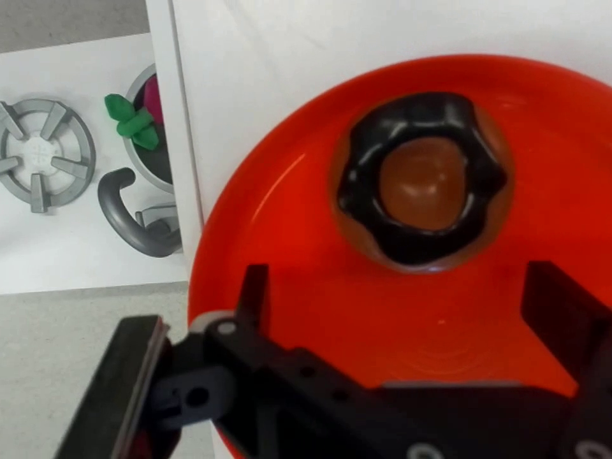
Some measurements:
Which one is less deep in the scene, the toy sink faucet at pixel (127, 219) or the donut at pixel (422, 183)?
donut
